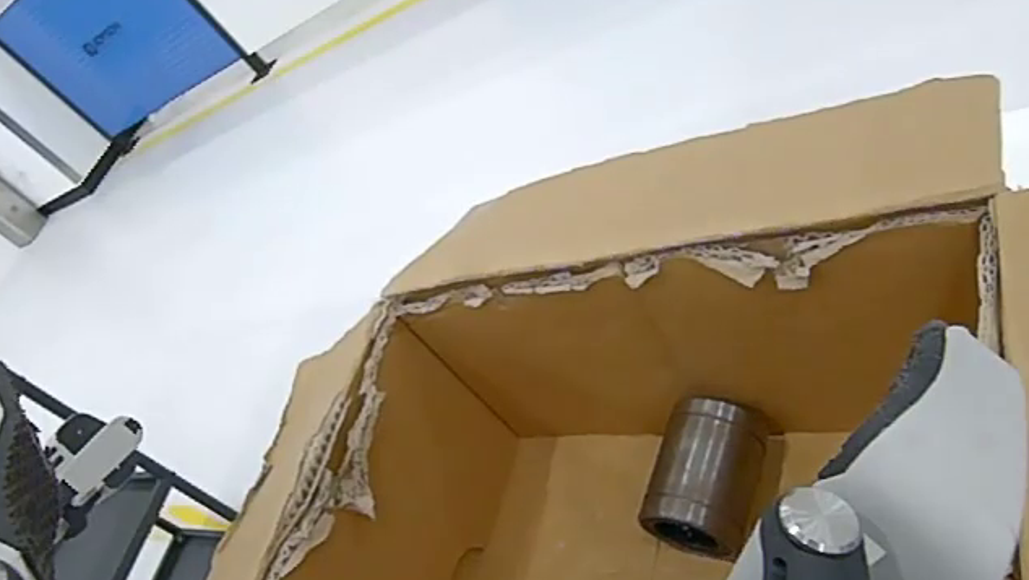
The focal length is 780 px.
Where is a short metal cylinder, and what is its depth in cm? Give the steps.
Pixel: (713, 457)
Opposite edges: (656, 458), (755, 490)
Apparent span = sqrt((755 - 656)^2 + (490 - 458)^2) = 104 px
Real span ≈ 5.3 cm
Depth = focal length * real span / apparent span = 780 * 5.3 / 104 = 39.8 cm
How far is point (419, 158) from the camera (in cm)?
243.2
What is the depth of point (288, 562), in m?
0.38
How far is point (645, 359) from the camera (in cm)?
41.6
